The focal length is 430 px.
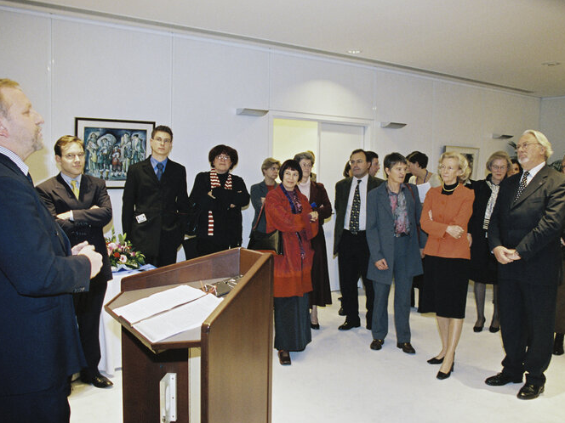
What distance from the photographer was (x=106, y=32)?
4647mm

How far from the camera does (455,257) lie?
3373mm

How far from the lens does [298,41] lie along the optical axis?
5.36 m

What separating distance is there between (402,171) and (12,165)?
3113mm

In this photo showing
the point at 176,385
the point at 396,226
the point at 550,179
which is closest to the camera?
the point at 176,385

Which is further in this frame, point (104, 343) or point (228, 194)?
point (228, 194)

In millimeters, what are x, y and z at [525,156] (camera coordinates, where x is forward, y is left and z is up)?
(3158, -1785, 403)

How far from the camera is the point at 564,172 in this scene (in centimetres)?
392

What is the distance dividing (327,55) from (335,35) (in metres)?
0.95

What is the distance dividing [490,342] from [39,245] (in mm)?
4300

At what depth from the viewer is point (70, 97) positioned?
451cm

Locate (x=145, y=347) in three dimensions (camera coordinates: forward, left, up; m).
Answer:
(1.91, 0.61, -0.61)

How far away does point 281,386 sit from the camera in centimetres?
332

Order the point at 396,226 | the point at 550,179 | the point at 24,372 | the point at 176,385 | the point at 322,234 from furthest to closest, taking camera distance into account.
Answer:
the point at 322,234
the point at 396,226
the point at 550,179
the point at 176,385
the point at 24,372

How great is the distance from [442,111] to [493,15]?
10.2 ft

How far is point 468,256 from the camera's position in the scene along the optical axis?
3.38m

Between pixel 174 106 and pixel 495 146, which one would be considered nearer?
pixel 174 106

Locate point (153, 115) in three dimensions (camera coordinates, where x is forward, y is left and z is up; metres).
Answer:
(4.94, 1.49, 1.10)

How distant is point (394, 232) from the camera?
12.7ft

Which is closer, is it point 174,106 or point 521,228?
point 521,228

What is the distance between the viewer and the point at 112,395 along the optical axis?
10.4 feet

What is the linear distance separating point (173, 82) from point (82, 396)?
11.3 ft

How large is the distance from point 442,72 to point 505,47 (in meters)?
1.50
